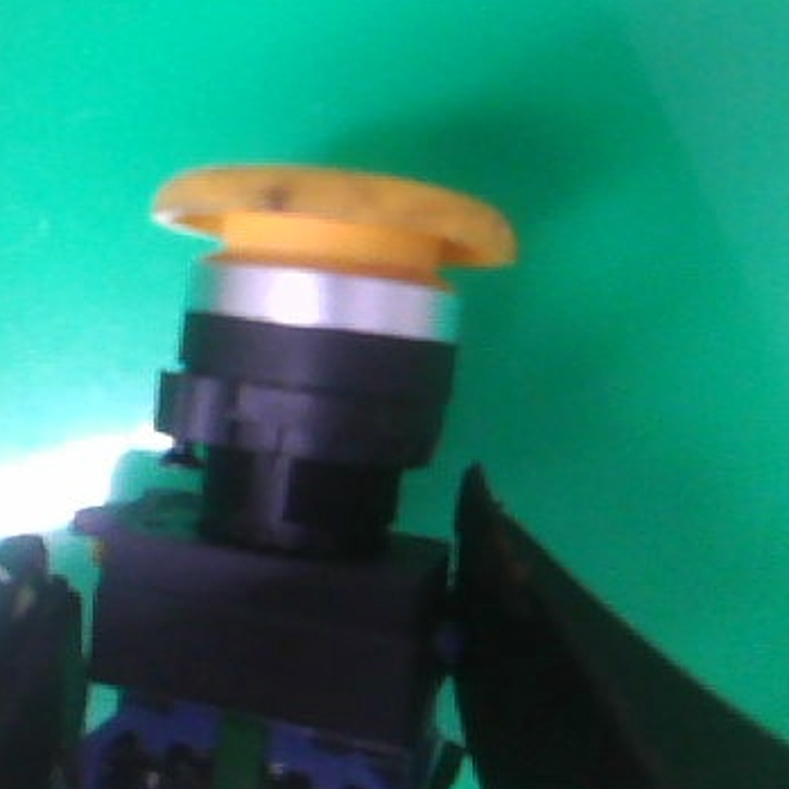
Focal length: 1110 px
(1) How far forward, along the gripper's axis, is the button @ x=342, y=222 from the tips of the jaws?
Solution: approx. 0.6 cm
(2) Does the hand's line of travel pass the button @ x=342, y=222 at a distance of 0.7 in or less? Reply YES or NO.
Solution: NO
